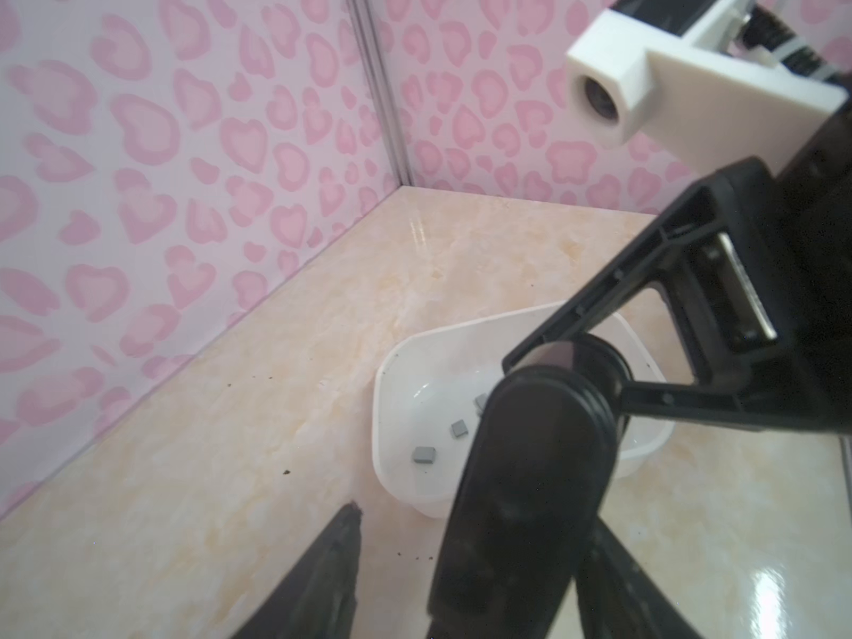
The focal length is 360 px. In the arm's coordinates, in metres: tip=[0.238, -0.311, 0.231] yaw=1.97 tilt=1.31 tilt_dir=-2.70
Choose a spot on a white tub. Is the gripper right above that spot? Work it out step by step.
White tub: at (442, 367)
Going straight down, the gripper lands at: (460, 525)
Gap right in the image ≈ -0.051 m
Gap up in the image ≈ 0.227 m
Image right, in the arm's axes = (cos(yaw), sin(yaw)) = (cos(1.97), sin(1.97)) = (-0.389, 0.921)
Image up, in the arm's axes = (-sin(yaw), cos(yaw)) = (-0.921, -0.389)
Move = gap right × image right + gap up × image up = -0.051 × (-0.389, 0.921) + 0.227 × (-0.921, -0.389) = (-0.189, -0.135) m
Goal = tip + move = (0.238, -0.311) + (-0.189, -0.135) = (0.049, -0.446) m
Distance to move = √((-0.189)² + (-0.135)²) = 0.232 m
Lined up (within 0.02 m)? 0.232 ≥ 0.02, so no
